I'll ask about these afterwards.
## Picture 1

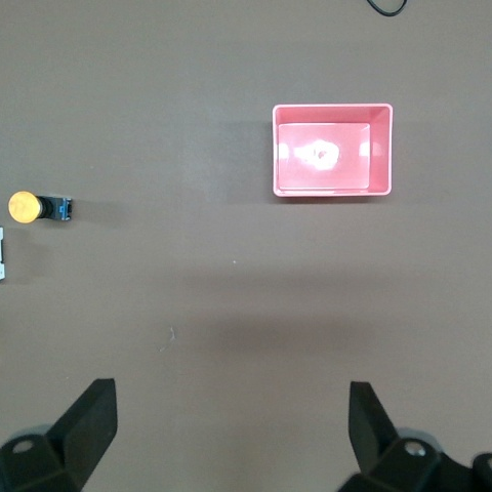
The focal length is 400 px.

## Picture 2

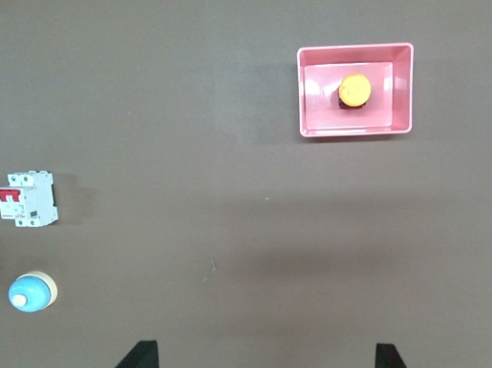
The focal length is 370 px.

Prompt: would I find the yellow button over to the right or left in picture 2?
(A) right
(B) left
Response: A

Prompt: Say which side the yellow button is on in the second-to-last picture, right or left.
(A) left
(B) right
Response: A

